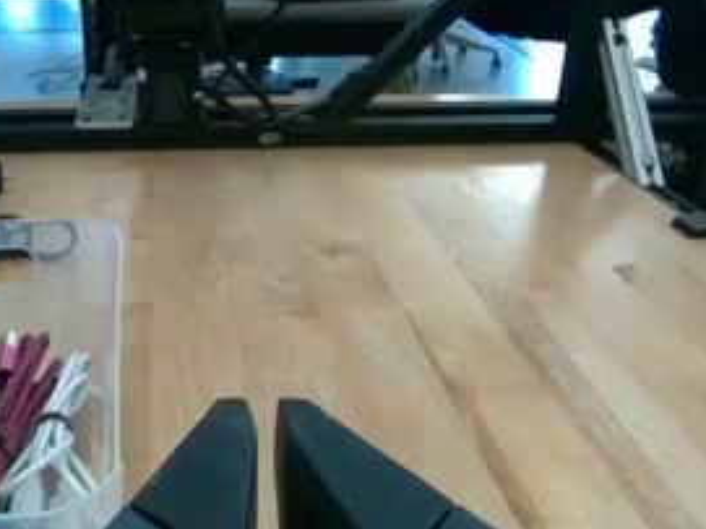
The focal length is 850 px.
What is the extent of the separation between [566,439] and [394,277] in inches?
6.39

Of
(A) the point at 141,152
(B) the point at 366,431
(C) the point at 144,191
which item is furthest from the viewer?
(A) the point at 141,152

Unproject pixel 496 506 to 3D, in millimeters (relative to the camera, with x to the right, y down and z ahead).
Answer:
(53, 93, 337)

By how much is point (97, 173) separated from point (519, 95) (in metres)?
0.440

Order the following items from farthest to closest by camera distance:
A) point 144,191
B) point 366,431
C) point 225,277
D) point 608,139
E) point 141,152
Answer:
point 608,139
point 141,152
point 144,191
point 225,277
point 366,431

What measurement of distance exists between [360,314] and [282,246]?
0.098 meters

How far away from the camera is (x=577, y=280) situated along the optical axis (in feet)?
1.743

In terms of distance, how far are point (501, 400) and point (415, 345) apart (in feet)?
0.184

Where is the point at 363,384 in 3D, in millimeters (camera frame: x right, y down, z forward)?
(3, 56, 405)

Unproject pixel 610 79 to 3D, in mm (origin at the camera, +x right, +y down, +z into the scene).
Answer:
(205, -152, 749)

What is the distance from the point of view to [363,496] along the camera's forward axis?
0.259ft

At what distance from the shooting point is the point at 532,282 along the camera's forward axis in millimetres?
521

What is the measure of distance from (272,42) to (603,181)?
46.2cm

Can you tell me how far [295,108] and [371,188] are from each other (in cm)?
16.3

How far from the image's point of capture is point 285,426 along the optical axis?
0.323 ft

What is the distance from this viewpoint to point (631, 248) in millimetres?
584

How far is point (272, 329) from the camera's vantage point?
44.4 centimetres

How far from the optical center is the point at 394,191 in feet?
2.125

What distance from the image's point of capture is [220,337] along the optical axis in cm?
43.1

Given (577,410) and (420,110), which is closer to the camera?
(577,410)

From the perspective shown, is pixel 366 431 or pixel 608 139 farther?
pixel 608 139

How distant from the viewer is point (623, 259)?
1.858 feet
